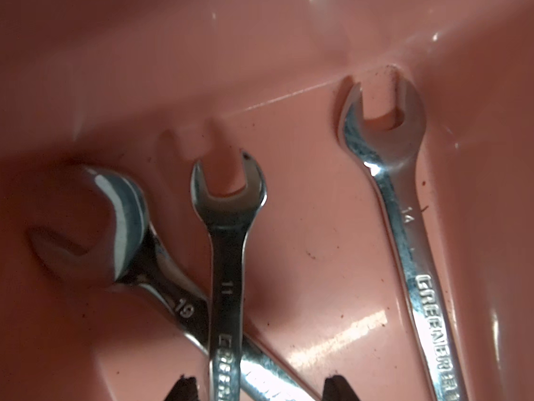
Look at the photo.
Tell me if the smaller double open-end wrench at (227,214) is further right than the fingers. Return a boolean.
false
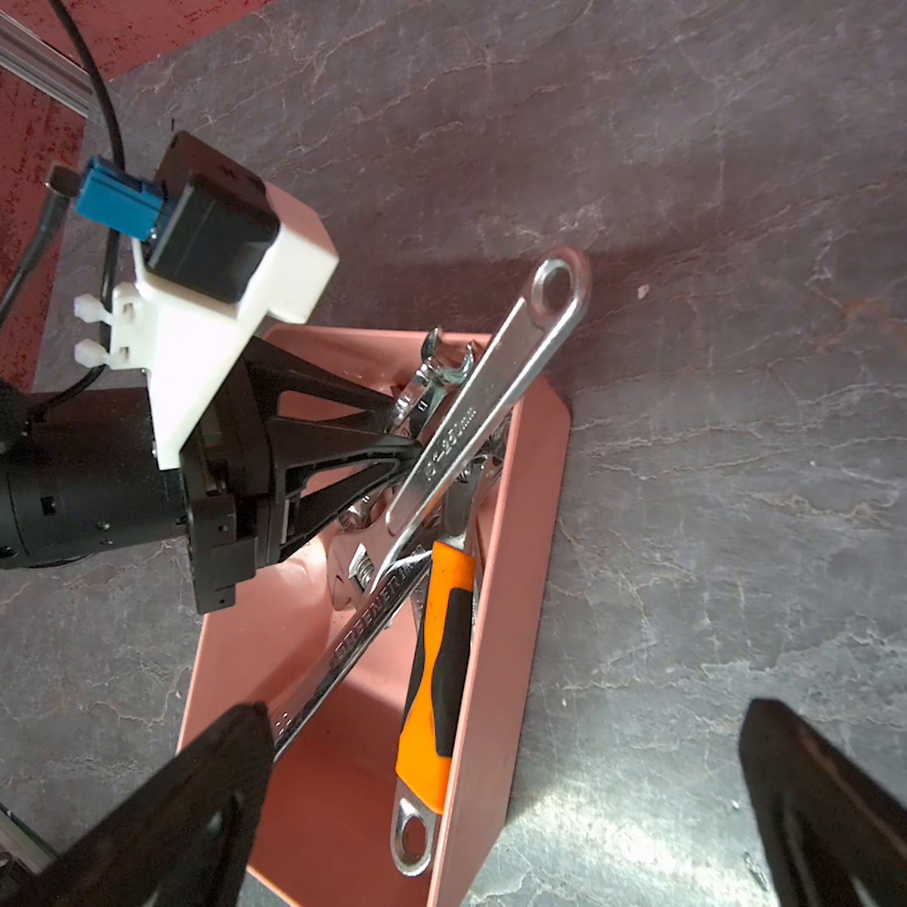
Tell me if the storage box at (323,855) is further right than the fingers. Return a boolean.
false
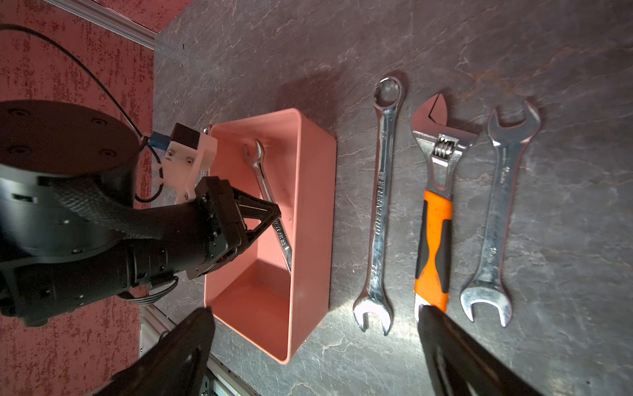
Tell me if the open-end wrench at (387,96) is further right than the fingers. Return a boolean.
true
